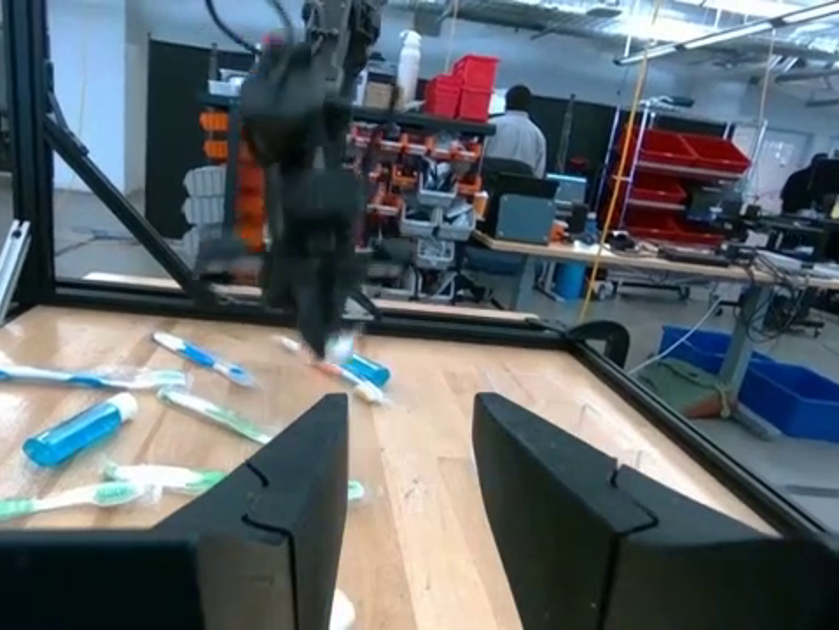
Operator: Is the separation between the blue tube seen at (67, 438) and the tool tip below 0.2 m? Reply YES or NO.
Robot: NO
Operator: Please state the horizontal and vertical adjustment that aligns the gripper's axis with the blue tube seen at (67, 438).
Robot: 0.224 m to the left and 0.173 m down
